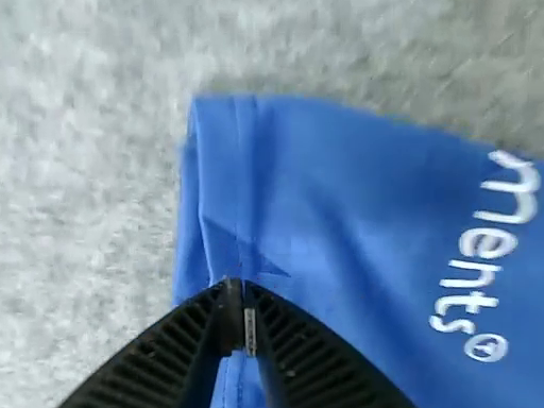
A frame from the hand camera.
Does point (x=235, y=75) fall at a range of less than 0.06 m from the camera?
A. No
B. Yes
A
From point (x=79, y=205), how far is point (x=79, y=44)?
A. 0.052 m
B. 0.172 m
C. 0.095 m
A
For this image, is the camera closer to point (x=79, y=205) or not, when compared with point (x=260, y=300)?
A. Yes
B. No
B
Tell me how far it is between point (x=260, y=300) and point (x=121, y=215).
A. 0.040 m
B. 0.068 m
B
How far is point (x=370, y=82) from where the picture was taken?
A. 0.101 m
B. 0.144 m
B
Of the two, point (x=79, y=44) and point (x=121, y=215), which is closest to the camera?
A. point (x=79, y=44)
B. point (x=121, y=215)
A
Is point (x=340, y=242) less than 0.3 m out from the lens?
A. No
B. Yes
B
